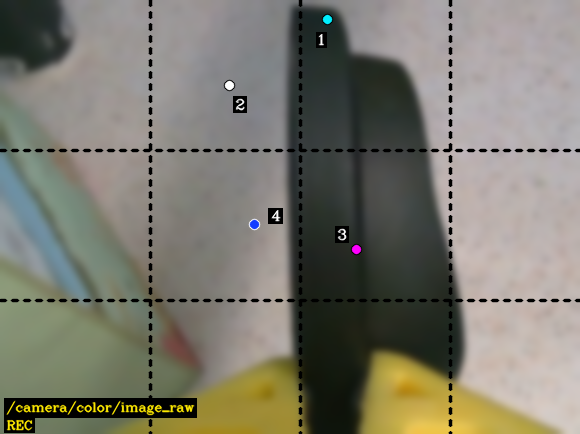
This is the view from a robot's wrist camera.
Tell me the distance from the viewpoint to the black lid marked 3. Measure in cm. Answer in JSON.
{"result_cm": 7.8}
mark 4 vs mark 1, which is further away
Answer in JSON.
{"result": "mark 4"}
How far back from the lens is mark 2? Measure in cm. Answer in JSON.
{"result_cm": 43.8}
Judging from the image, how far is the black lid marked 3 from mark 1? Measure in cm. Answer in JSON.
{"result_cm": 4.1}
